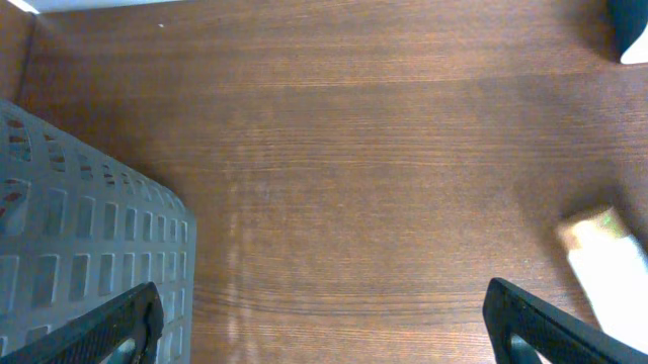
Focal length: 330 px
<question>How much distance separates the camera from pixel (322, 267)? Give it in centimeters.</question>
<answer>37.1</answer>
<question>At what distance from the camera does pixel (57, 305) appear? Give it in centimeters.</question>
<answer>18.3</answer>
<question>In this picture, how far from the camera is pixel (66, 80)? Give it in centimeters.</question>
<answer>47.2</answer>
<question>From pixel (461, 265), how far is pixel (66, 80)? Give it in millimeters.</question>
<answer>586</answer>
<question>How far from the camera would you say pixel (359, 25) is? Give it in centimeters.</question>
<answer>42.9</answer>
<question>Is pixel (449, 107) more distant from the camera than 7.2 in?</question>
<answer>yes</answer>
